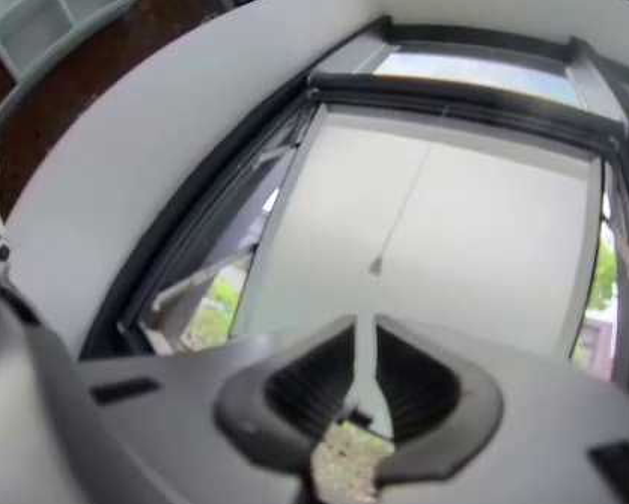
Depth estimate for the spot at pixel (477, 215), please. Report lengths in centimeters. 42.1 cm
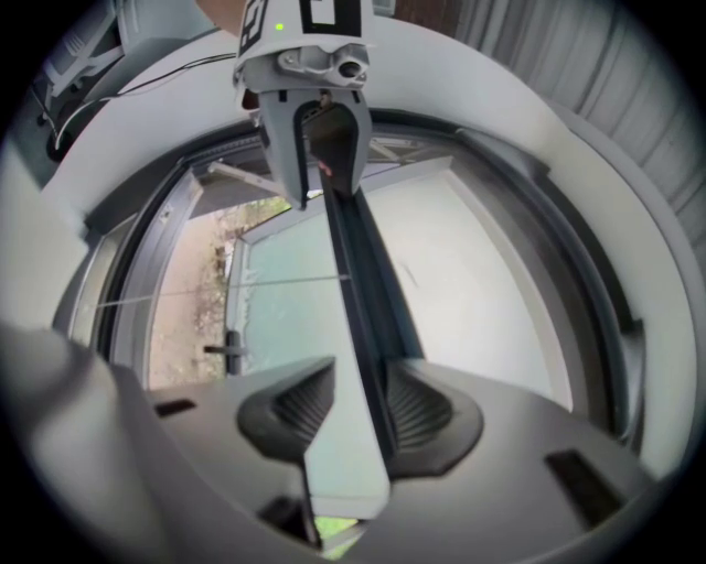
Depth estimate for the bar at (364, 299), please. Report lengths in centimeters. 11.8 cm
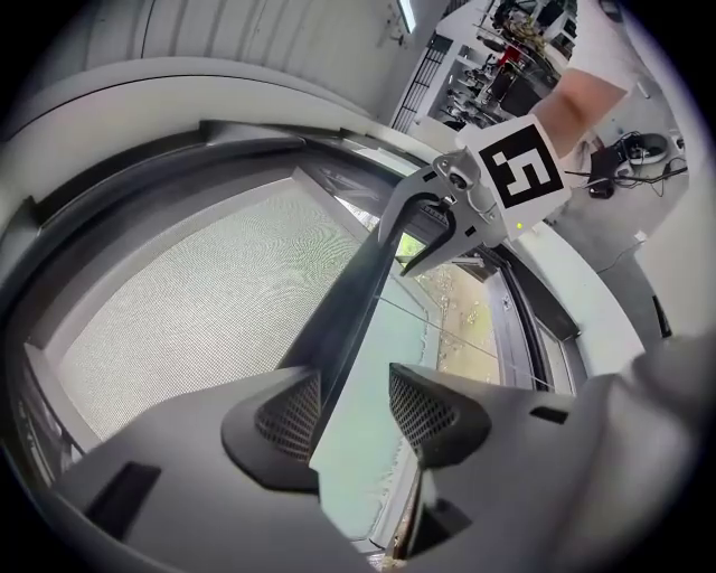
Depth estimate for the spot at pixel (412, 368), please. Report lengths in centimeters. 9.9 cm
